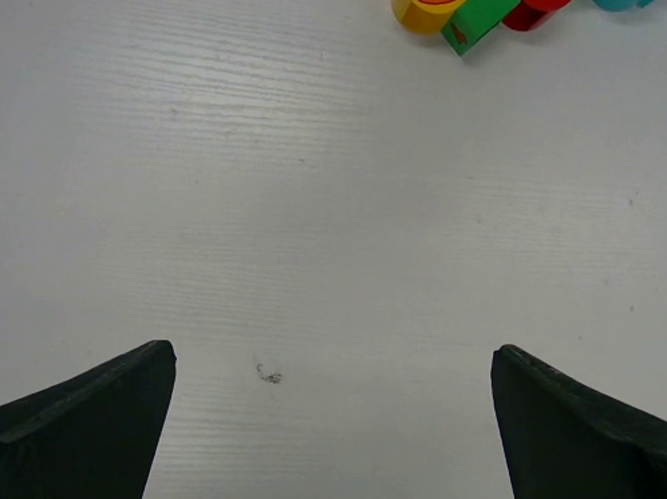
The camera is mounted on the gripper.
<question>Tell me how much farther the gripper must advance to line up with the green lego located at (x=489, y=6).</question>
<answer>21.1 centimeters</answer>
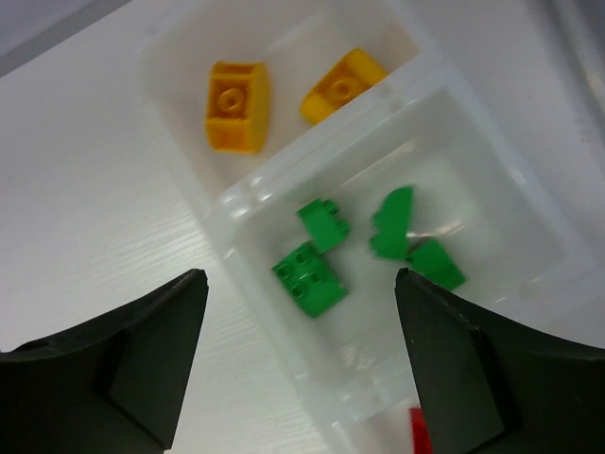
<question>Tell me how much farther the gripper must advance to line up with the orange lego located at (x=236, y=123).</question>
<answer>12.4 centimeters</answer>
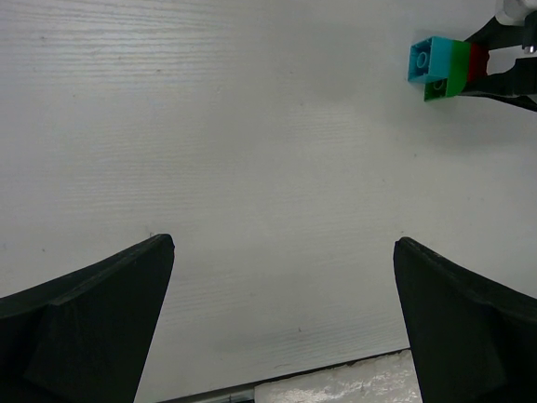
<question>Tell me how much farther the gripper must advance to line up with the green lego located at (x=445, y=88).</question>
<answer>19.3 centimeters</answer>
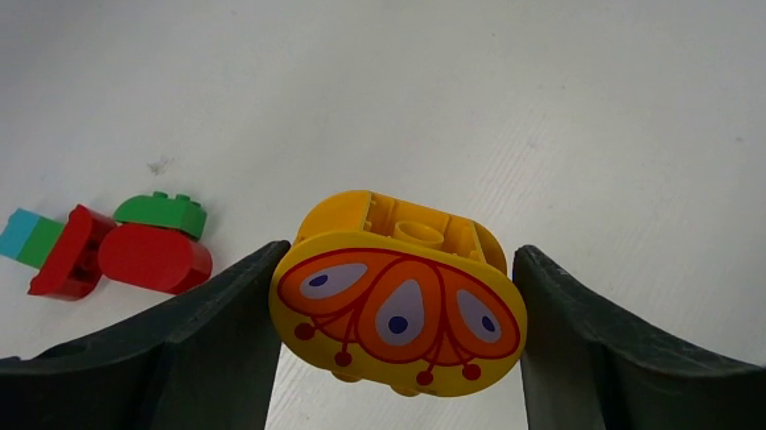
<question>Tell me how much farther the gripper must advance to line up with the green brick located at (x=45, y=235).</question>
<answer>10.9 centimeters</answer>
